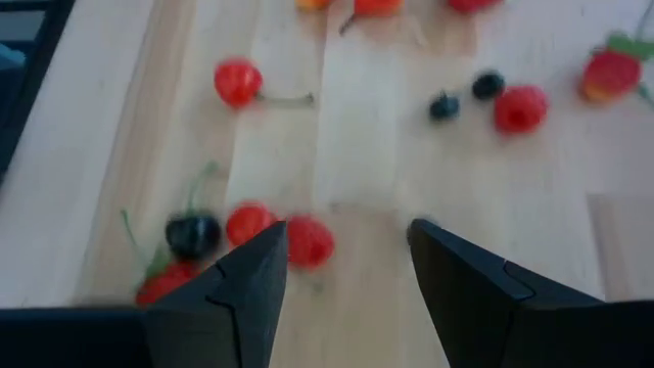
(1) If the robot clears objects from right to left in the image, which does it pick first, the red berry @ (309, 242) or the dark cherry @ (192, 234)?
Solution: the red berry
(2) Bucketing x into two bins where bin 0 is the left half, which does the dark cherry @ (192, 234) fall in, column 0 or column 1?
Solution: column 0
